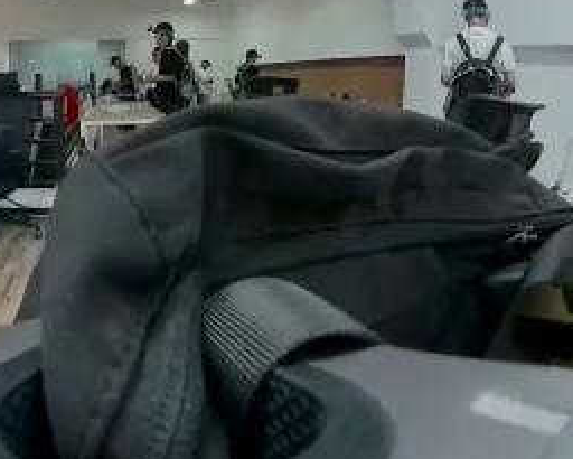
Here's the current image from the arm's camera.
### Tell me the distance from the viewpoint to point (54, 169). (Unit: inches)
92.2 inches.

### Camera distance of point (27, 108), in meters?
1.715 meters.

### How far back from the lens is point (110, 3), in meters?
3.867 meters.

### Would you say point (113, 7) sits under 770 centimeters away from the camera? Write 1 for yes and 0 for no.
1

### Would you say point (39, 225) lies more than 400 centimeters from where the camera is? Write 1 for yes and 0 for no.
0

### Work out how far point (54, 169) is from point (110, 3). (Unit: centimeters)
339.8 centimeters.

